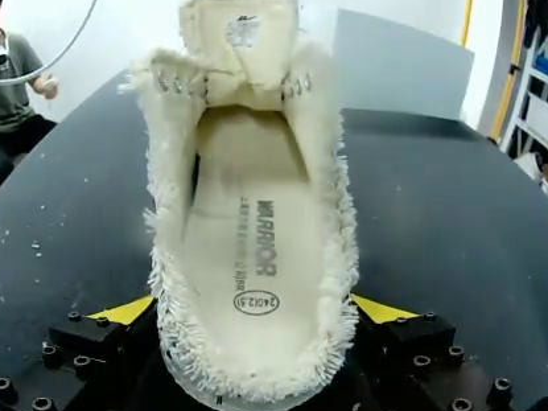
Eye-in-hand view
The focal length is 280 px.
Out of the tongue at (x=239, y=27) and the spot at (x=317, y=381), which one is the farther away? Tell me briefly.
The tongue at (x=239, y=27), I'd say.
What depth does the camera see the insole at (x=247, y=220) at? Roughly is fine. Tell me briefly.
Somewhere near 14 centimetres.
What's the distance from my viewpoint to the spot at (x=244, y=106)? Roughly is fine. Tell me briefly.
About 17 centimetres from the camera.
